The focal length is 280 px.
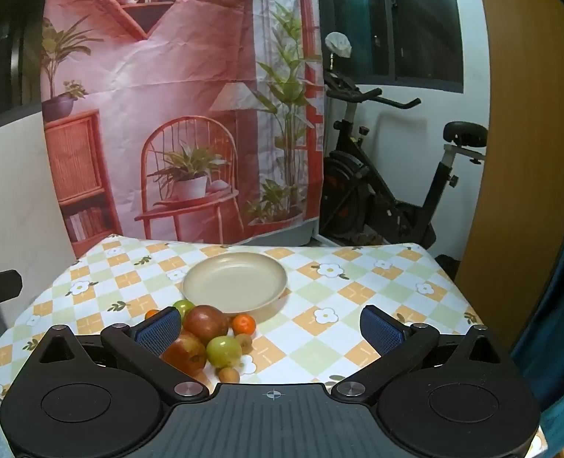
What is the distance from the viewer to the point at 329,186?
1530 mm

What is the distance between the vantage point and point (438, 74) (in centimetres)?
116.6

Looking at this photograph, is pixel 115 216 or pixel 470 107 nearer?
pixel 115 216

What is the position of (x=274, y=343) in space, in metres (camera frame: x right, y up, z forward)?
(-0.010, -0.169, 0.384)

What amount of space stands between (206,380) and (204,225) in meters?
0.884

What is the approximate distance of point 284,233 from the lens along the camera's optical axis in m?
1.446

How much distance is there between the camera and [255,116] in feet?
3.670

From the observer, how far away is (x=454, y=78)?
1.095m

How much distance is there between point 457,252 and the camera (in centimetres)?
127.9

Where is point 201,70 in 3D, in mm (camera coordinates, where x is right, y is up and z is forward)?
(-300, 610, 899)

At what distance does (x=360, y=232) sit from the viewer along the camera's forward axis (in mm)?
1566

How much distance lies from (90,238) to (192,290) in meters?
0.652

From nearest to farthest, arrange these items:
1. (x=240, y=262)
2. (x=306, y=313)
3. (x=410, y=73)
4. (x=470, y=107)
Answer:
(x=306, y=313), (x=240, y=262), (x=470, y=107), (x=410, y=73)

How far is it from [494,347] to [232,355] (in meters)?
0.321

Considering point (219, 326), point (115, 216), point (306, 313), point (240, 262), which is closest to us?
point (219, 326)

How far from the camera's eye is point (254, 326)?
398 mm

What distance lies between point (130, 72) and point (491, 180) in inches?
47.50

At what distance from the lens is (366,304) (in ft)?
1.510

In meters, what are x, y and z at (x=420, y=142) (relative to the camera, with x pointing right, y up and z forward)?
(0.749, 0.474, 1.308)

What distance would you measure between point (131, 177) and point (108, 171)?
95mm

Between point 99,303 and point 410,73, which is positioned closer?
point 99,303

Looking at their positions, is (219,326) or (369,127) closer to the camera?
(219,326)

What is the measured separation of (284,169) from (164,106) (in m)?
0.637
